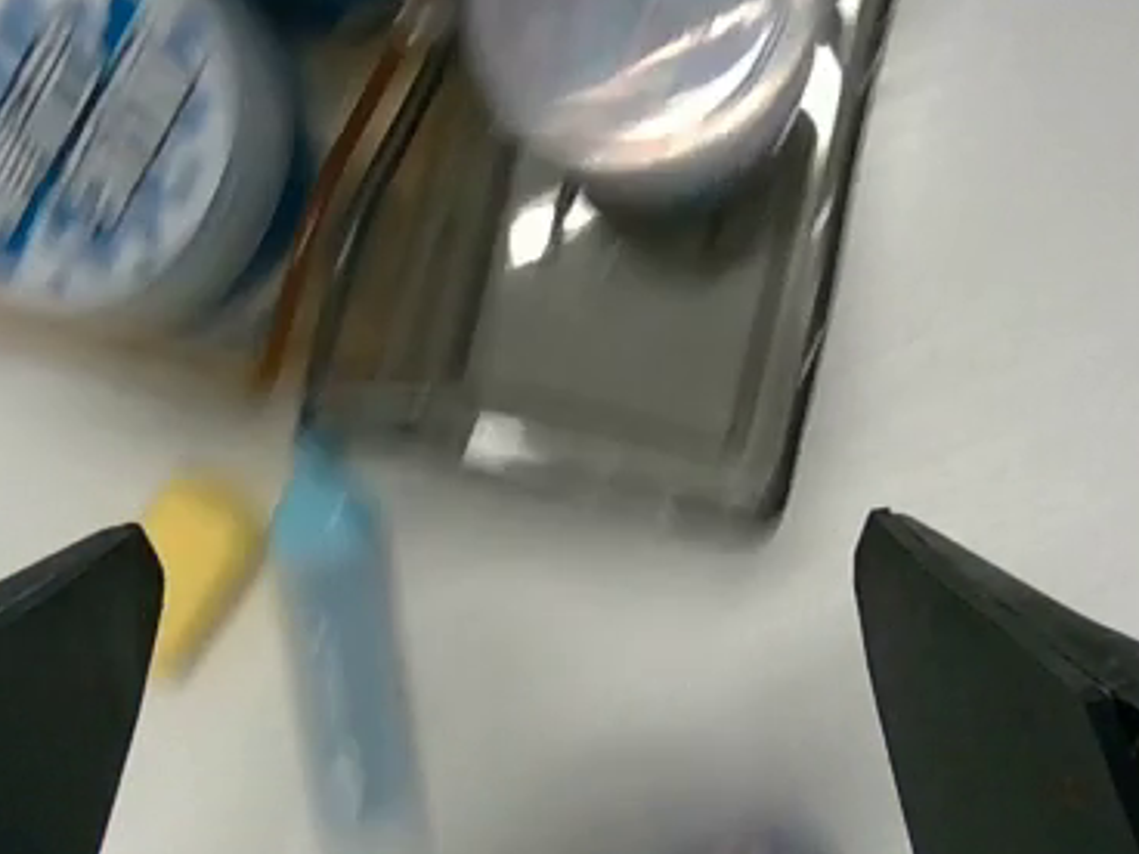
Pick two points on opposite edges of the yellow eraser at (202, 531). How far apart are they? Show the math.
Actual span ≈ 3.4 cm
Edge pixels: (199, 473), (210, 634)
Span in the image = √((210 - 199)² + (634 - 473)²) = 161 px
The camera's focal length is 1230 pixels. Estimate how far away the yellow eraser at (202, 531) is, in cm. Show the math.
Depth = focal length · actual span / span in the image = 1230 · 3.4 / 161 = 26.0 cm
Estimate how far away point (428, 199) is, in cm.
23.8
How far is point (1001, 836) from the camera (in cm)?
10.4
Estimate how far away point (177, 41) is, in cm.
19.4
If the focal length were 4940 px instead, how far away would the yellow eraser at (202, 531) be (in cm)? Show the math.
Depth = focal length · actual span / span in the image = 4940 · 3.4 / 161 = 104.3 cm
